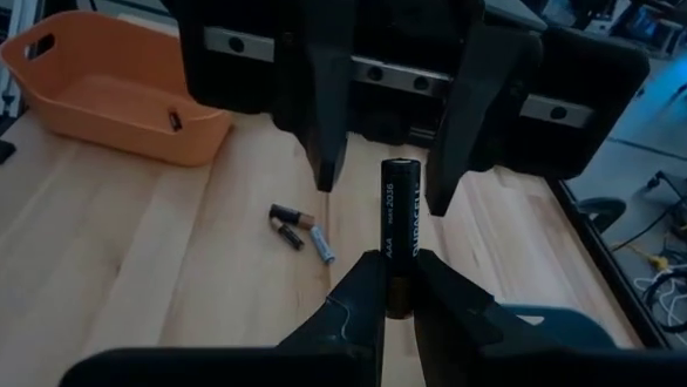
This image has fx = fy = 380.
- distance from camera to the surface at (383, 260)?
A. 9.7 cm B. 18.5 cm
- A. 9.7 cm
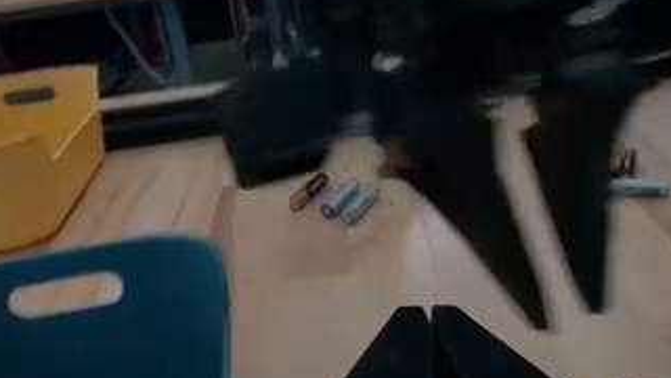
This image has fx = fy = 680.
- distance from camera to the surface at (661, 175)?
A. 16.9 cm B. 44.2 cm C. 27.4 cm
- B. 44.2 cm
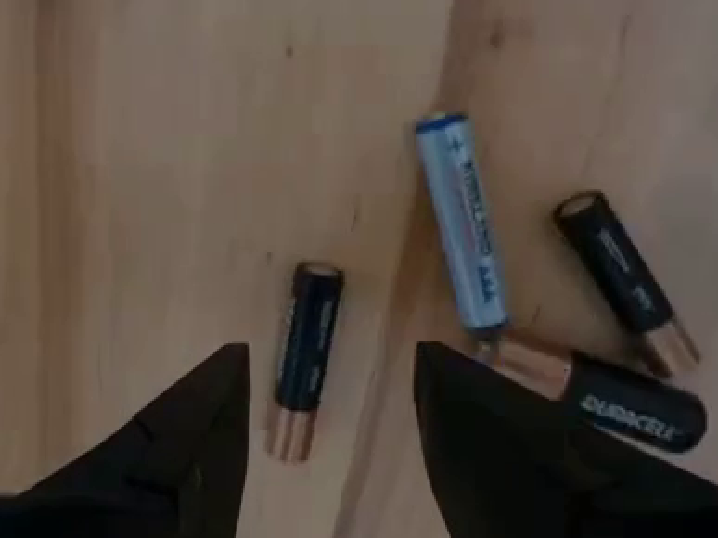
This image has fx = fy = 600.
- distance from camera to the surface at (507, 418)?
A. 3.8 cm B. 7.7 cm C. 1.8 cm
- B. 7.7 cm
